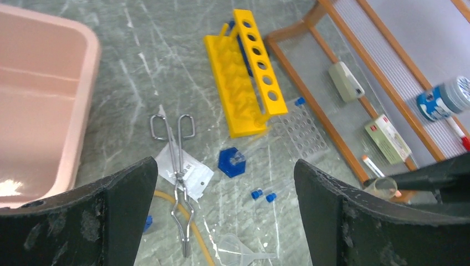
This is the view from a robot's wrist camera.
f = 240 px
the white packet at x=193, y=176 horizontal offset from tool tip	64 mm to the left.
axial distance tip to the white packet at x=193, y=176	119 mm.
